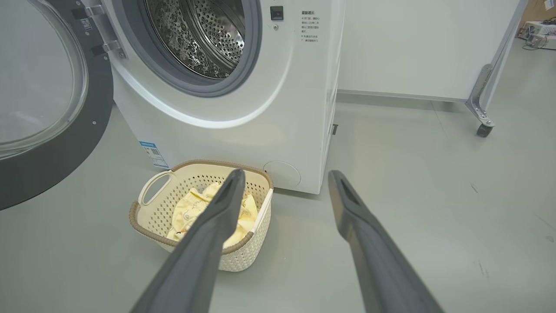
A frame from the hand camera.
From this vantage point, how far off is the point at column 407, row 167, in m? 0.693 meters.
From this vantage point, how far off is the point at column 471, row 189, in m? 0.604 meters.
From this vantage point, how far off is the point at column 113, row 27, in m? 0.442 meters.
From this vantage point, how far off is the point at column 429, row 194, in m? 0.601 meters.
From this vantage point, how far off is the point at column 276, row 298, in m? 0.425 meters.
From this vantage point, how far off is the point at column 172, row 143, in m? 0.612 meters.
